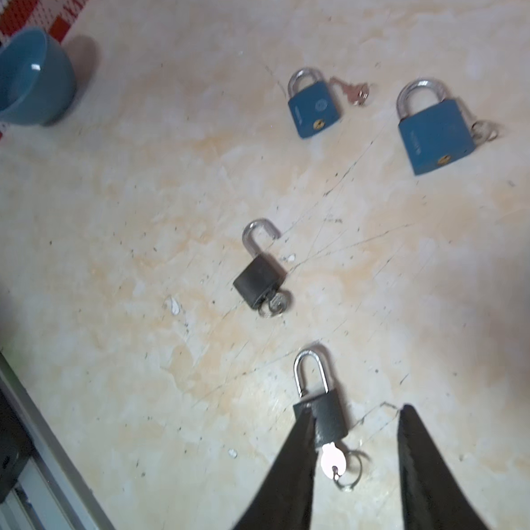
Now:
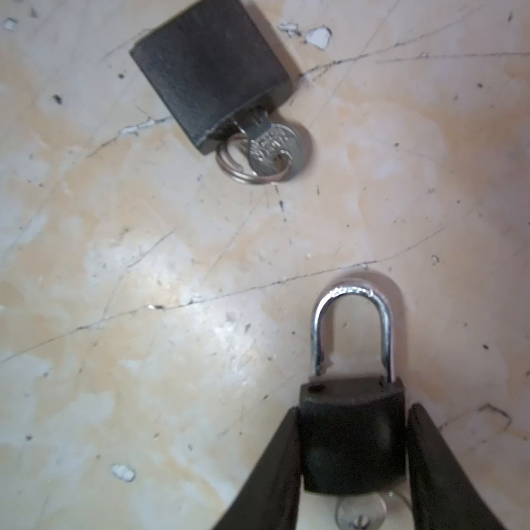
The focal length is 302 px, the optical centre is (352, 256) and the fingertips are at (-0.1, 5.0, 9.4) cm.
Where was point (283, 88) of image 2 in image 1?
[280, 280]
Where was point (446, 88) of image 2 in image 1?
[339, 262]
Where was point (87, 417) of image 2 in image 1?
[220, 427]
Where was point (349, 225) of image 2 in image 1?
[309, 325]
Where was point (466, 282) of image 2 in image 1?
[361, 340]
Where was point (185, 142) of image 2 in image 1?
[249, 307]
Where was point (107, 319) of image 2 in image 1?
[227, 381]
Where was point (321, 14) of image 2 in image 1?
[291, 250]
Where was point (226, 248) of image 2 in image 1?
[266, 344]
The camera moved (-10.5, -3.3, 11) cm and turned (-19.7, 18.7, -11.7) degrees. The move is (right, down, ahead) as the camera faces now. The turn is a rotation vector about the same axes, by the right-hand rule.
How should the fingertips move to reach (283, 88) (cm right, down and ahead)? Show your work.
Same point in image 1: (280, 280)
Lens distortion: small
Without the rotation = (280, 280) rotated by (19.7, -18.7, 11.7) degrees = (163, 139)
Shift in x = 163 - 283 = -120 px
Pixels from centre = 163 - 352 = -189 px
Depth = (focal length * move right - pixels from centre * move ahead) / shift = (302 * (-10.5) - (-189) * 11) / (-120) = (-3171 - (-2079)) / (-120) = -1092 / (-120) = 9.1 cm
Right of the camera: about -2.1 cm
Down from the camera: about -4.7 cm
From the fingertips = (right, down, depth) - fingertips = (-2.1, -4.7, 9.1) - (-0.1, 5.0, 9.4) = (-2.0, -9.7, -0.3) cm
Would the fingertips close on that exact spot? no
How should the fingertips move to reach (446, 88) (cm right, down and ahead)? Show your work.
Same point in image 1: (339, 262)
Lens distortion: small
Without the rotation = (339, 262) rotated by (19.7, -18.7, 11.7) degrees = (241, 136)
Shift in x = 241 - 446 = -205 px
Pixels from centre = 241 - 352 = -111 px
Depth = (focal length * move right - pixels from centre * move ahead) / shift = (302 * (-10.5) - (-111) * 11) / (-205) = (-3171 - (-1221)) / (-205) = -1950 / (-205) = 9.5 cm
Right of the camera: about 3.0 cm
Down from the camera: about -5.0 cm
From the fingertips = (right, down, depth) - fingertips = (3.0, -5.0, 9.5) - (-0.1, 5.0, 9.4) = (3.1, -10.0, 0.1) cm
Would the fingertips close on that exact spot? no
